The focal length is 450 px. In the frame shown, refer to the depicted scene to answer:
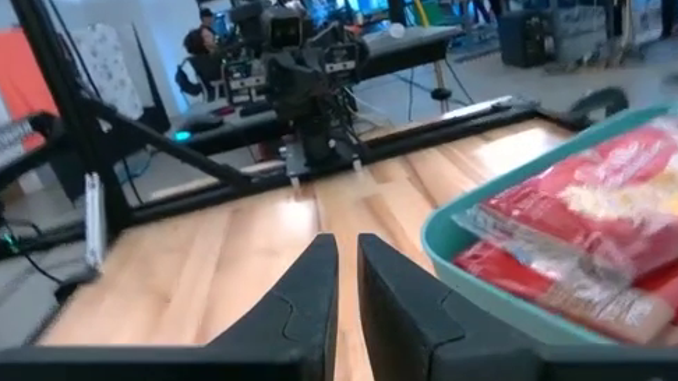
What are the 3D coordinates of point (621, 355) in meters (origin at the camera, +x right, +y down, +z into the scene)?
(0.022, 0.013, 0.036)

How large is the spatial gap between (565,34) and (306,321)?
4.926 meters

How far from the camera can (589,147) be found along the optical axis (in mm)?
335

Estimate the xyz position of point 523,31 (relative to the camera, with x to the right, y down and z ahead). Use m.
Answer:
(1.797, -1.555, 4.449)

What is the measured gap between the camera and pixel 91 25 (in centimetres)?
427.2

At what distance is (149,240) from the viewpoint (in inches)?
27.18

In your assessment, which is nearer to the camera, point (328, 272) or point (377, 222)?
point (328, 272)

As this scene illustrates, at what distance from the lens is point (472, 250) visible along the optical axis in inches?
10.61

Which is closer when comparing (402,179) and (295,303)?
(295,303)

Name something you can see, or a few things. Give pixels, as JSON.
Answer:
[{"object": "person", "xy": [201, 60]}]

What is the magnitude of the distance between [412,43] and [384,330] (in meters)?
1.030

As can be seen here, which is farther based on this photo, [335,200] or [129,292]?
[335,200]

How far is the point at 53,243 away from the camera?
2.501ft

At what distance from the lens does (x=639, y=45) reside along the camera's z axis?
13.959ft

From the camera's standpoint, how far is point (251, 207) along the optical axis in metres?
0.718

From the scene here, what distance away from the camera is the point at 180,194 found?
31.68 inches

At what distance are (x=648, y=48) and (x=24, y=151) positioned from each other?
4912mm

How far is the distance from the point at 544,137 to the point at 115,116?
0.671 m
